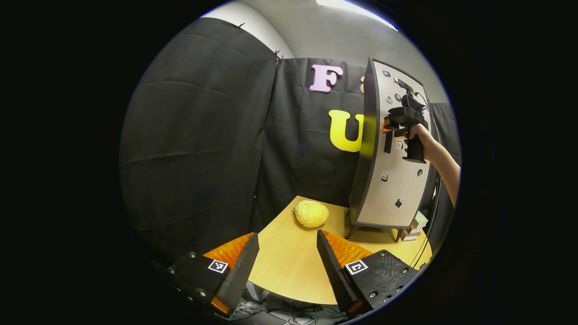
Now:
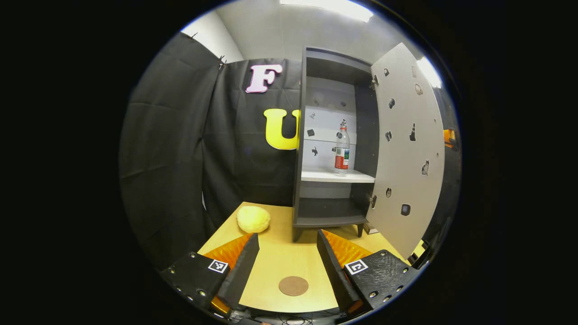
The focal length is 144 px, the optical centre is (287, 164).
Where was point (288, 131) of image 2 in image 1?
[351, 134]
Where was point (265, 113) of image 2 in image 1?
[330, 113]
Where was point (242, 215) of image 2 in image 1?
[303, 208]
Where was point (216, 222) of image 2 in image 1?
[264, 212]
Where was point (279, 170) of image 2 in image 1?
[339, 170]
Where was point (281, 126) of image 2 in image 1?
[344, 127]
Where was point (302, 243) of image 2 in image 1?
[352, 242]
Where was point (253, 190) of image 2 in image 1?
[309, 185]
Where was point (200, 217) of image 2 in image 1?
[249, 205]
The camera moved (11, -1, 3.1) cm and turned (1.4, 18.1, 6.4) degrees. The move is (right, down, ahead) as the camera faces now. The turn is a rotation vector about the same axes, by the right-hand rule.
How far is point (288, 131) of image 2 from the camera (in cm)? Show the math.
Match in image 1: (351, 134)
Lens distortion: too large to triangulate
Depth ≈ 99.3 cm
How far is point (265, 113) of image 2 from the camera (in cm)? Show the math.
Match in image 1: (330, 113)
Lens distortion: too large to triangulate
Depth ≈ 95.5 cm
